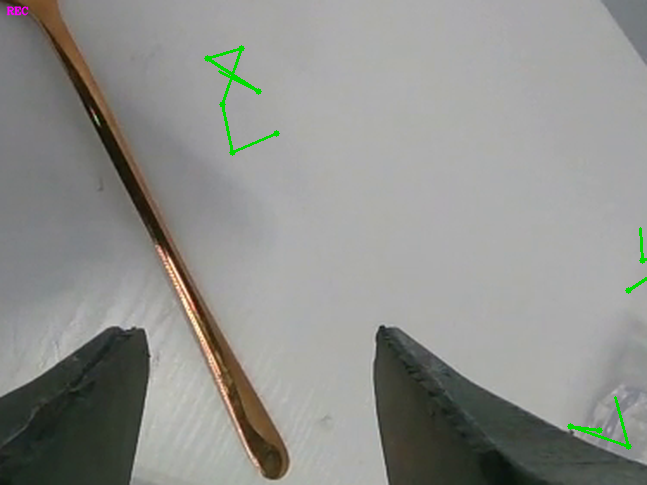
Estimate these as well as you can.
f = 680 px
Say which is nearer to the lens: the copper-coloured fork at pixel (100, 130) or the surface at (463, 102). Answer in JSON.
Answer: {"result": "copper-coloured fork at pixel (100, 130)"}
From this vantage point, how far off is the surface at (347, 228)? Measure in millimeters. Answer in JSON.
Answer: {"result_mm": 211}
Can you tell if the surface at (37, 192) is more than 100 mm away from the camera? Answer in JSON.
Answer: {"result": true}
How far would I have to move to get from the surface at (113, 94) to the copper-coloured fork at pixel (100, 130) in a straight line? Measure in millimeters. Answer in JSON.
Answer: {"result_mm": 9}
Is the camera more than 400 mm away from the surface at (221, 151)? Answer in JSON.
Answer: {"result": false}
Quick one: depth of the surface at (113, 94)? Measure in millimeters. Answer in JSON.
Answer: {"result_mm": 159}
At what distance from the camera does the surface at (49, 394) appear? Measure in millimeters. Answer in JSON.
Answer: {"result_mm": 96}
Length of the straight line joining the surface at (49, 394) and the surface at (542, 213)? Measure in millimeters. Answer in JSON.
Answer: {"result_mm": 212}
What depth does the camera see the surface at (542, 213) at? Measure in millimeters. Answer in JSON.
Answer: {"result_mm": 265}
